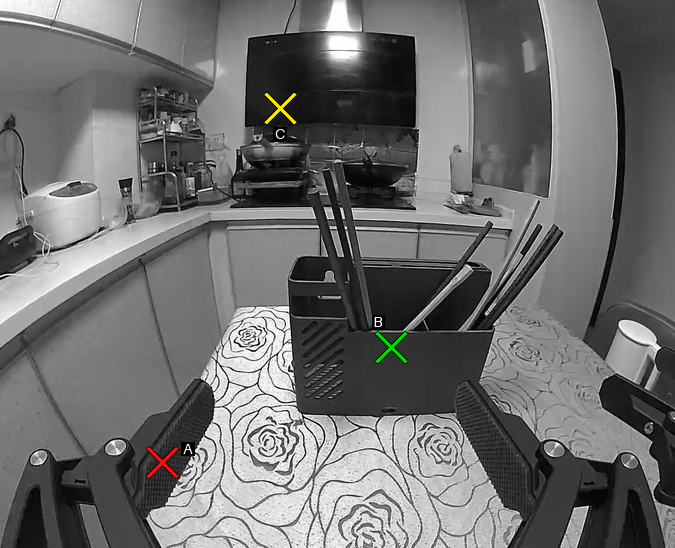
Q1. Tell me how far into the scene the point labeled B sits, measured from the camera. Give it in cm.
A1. 29.4cm

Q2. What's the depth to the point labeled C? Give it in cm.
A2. 138.7cm

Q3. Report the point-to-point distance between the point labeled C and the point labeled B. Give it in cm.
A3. 145.5cm

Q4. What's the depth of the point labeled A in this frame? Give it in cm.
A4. 5.8cm

